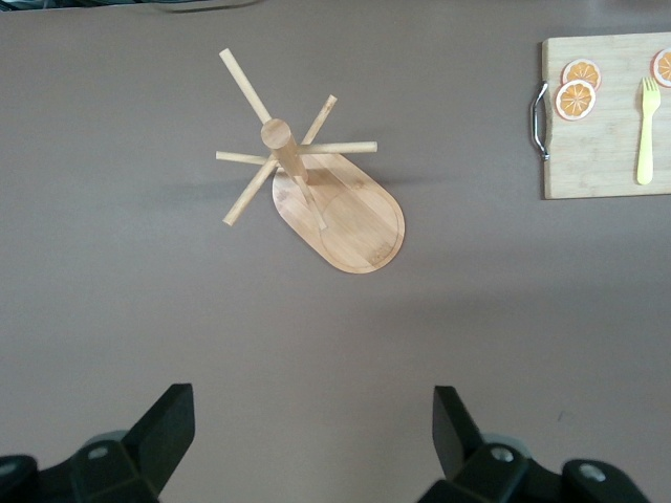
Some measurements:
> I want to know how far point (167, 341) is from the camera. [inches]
24.8 inches from the camera.
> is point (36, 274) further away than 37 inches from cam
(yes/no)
No
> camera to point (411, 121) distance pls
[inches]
Its depth is about 24.3 inches.
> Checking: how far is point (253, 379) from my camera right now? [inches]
I'd say 25.1 inches.
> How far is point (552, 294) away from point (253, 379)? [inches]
Best guess: 19.3 inches.
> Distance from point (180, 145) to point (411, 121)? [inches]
Roughly 13.8 inches.
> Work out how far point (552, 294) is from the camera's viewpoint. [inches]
It's 25.2 inches away.
